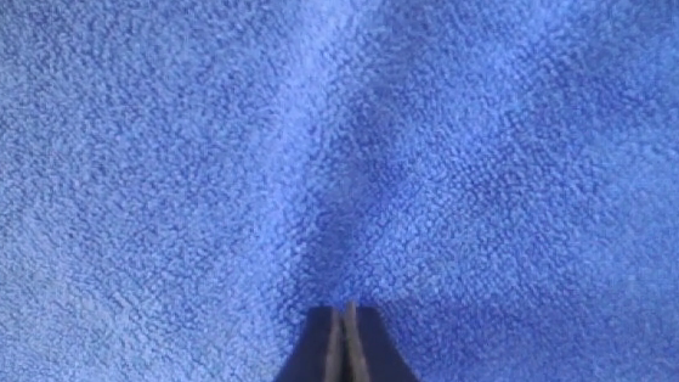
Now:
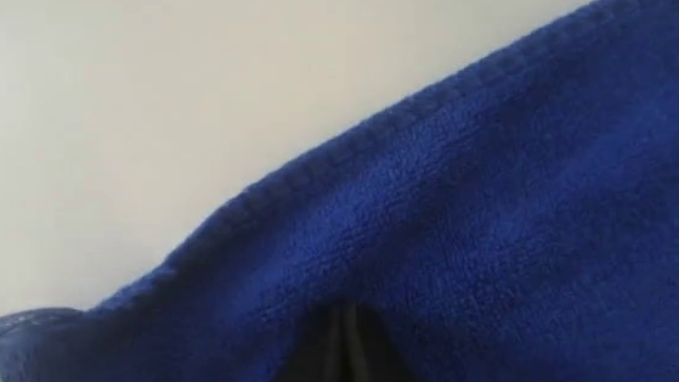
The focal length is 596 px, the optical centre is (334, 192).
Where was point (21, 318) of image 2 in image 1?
out of view
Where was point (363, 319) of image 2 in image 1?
on the gripper
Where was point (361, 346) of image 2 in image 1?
on the gripper
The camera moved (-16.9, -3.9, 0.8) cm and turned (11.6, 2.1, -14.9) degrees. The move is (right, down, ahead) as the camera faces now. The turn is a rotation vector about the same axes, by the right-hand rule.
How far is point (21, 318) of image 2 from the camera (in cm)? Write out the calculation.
Match in image 1: out of view, so can't triangulate
Depth by eye ≈ 13.1 cm
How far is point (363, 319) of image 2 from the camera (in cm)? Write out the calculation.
Match in image 1: it moves with the camera, so can't triangulate
Depth by eye ≈ 10.9 cm
